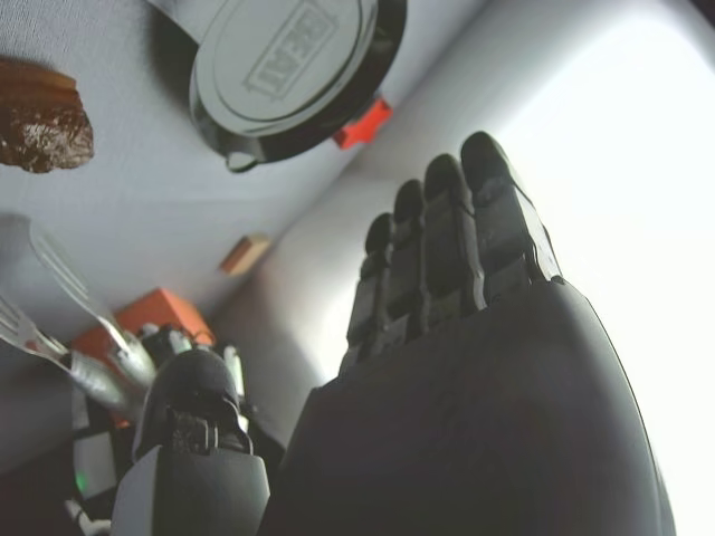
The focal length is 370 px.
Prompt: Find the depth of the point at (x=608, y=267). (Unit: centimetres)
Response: 40.0 cm

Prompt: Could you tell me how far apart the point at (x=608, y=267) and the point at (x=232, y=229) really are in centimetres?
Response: 40.9 cm

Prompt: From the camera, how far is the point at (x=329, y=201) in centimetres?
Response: 47.3 cm

